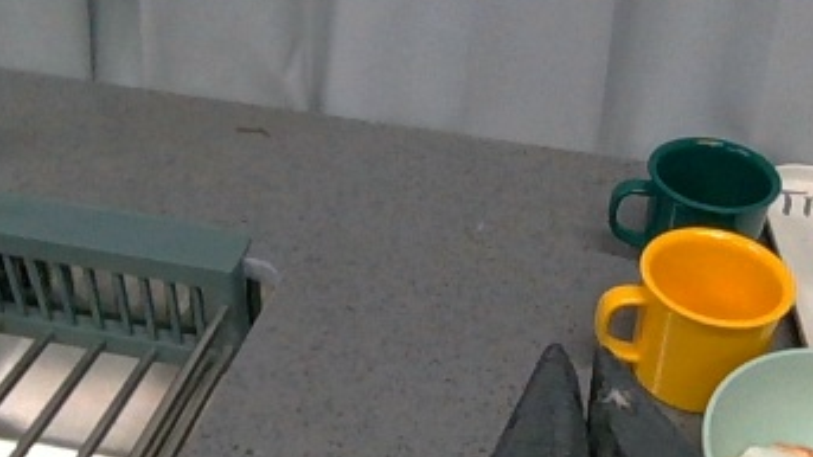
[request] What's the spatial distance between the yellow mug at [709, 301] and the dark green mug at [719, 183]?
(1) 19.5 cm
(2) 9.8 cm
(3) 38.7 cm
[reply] 2
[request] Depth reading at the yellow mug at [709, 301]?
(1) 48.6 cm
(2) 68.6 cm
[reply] 1
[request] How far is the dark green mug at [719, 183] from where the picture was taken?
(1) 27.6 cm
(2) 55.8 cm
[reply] 2
